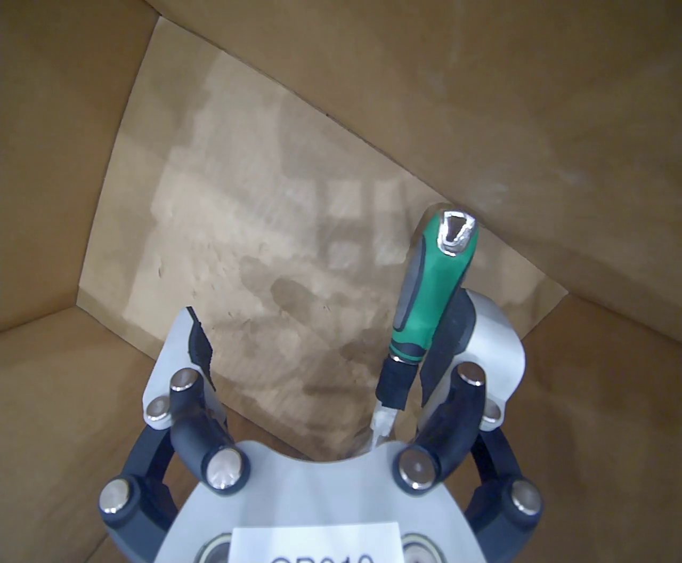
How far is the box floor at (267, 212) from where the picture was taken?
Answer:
18.0 cm
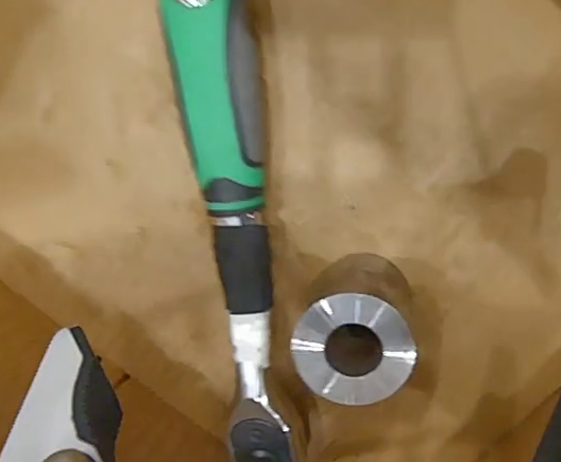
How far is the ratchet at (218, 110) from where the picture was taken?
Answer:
17.2 cm
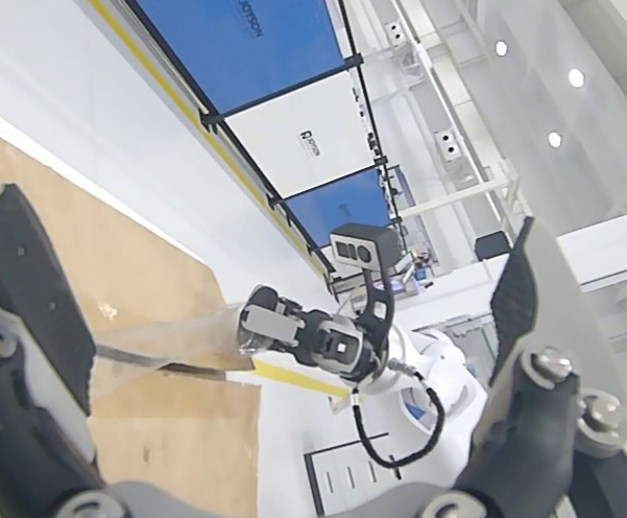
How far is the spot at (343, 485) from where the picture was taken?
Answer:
313.5 cm
